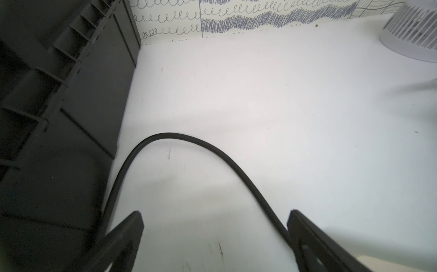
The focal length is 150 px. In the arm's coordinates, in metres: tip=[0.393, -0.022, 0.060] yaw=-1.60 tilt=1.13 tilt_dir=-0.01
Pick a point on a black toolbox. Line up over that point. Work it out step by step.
Black toolbox: at (59, 118)
Going straight down, the gripper lands at: (218, 231)
Error right in the image ~ -0.110 m
Error up in the image ~ 0.057 m
Image right, in the arm's axes = (cos(yaw), sin(yaw)) = (cos(-1.60), sin(-1.60)) = (-0.029, -1.000)
Image up, in the arm's axes = (-sin(yaw), cos(yaw)) = (1.000, -0.029)
Move = error right * image right + error up * image up = -0.110 * (-0.029, -1.000) + 0.057 * (1.000, -0.029) = (0.060, 0.108) m
Goal = tip + move = (0.393, -0.022) + (0.060, 0.108) = (0.453, 0.086) m
Length of the move = sqrt(0.060**2 + 0.108**2) = 0.124 m
Already lined up (within 0.02 m)? 0.124 >= 0.02, so no
